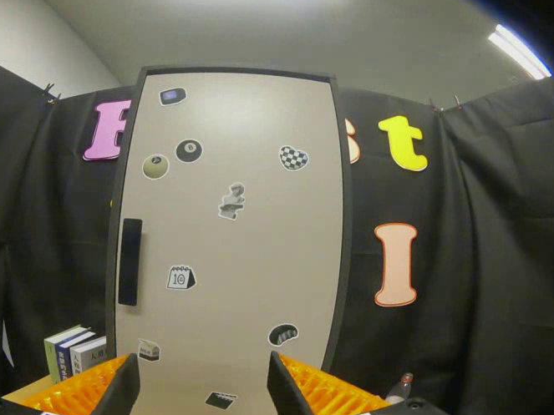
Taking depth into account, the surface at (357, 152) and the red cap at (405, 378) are 0.837 m apart.
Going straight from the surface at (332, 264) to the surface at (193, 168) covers 0.275 m.
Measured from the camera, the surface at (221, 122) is 0.436 m away.
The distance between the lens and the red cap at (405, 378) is 0.564 m.
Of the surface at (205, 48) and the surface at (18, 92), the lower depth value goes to the surface at (18, 92).
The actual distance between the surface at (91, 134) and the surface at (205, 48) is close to 1.703 m.
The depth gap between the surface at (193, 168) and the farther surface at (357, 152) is 0.530 m.
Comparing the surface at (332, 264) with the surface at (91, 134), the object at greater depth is the surface at (91, 134).
